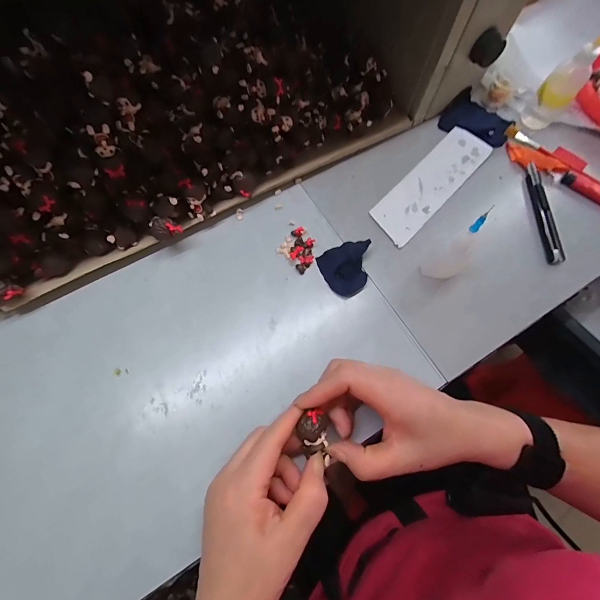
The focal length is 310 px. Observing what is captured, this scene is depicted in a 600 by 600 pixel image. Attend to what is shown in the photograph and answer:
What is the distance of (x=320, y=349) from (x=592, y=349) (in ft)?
1.355

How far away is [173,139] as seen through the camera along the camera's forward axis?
31.8 cm

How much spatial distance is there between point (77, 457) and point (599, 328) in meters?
0.770

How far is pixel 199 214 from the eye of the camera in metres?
0.321

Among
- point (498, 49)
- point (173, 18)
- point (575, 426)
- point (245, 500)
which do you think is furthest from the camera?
point (498, 49)

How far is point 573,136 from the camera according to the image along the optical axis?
435mm

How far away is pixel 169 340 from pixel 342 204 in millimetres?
237

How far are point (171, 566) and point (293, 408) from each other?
0.496ft

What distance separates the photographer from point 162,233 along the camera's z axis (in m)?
0.300

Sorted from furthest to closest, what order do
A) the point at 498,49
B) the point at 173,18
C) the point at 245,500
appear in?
the point at 498,49 → the point at 173,18 → the point at 245,500

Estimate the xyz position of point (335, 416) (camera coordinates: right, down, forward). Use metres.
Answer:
(0.028, 0.094, 0.255)

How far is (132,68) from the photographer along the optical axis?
29.8 cm

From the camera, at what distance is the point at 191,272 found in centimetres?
32.6

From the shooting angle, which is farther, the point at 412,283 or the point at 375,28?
the point at 375,28

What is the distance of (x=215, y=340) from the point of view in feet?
0.990

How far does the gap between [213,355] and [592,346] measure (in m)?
0.512

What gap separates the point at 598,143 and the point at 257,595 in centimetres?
62.5

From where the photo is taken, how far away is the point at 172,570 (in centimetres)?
23.9

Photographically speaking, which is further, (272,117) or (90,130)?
(272,117)

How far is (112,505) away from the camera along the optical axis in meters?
0.250

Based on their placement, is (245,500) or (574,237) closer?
(245,500)

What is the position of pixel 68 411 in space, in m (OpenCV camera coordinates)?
(-0.198, 0.096, 0.269)

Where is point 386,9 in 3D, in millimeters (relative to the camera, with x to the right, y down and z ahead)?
(96, -324, 351)
